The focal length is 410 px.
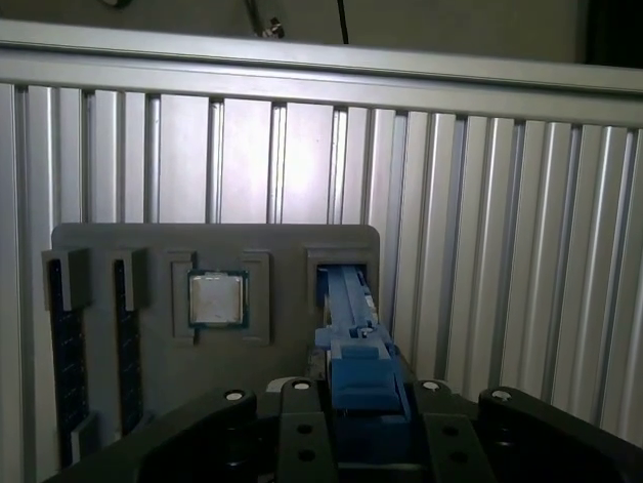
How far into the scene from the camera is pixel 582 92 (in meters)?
0.268

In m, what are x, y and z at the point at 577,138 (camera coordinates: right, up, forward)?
(0.173, 0.069, 0.270)

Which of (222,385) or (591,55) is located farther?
(591,55)

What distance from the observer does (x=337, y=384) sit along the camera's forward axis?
12.2 cm

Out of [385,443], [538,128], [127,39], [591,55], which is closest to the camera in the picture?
[385,443]

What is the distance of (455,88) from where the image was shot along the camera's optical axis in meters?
0.262

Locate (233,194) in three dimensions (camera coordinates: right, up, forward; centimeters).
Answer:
(-5.6, 3.0, 25.9)

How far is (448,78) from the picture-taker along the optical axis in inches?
10.18

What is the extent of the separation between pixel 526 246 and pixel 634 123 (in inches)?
4.33

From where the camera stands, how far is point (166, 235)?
25.0 centimetres

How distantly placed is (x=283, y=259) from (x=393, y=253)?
73mm

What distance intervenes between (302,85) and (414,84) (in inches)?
2.84

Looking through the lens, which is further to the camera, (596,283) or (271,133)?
(596,283)

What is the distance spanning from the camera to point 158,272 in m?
0.248

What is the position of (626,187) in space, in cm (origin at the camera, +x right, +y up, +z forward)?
(21.0, 3.7, 27.5)

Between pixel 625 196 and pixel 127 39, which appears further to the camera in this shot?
pixel 625 196

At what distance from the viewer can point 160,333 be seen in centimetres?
25.3

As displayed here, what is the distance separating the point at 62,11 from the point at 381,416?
124.2cm

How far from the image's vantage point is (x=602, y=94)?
0.879 feet

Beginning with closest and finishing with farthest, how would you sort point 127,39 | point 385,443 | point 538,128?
point 385,443
point 127,39
point 538,128

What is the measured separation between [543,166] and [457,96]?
75 mm

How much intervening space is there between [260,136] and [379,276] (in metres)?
0.117

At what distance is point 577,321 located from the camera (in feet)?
0.921
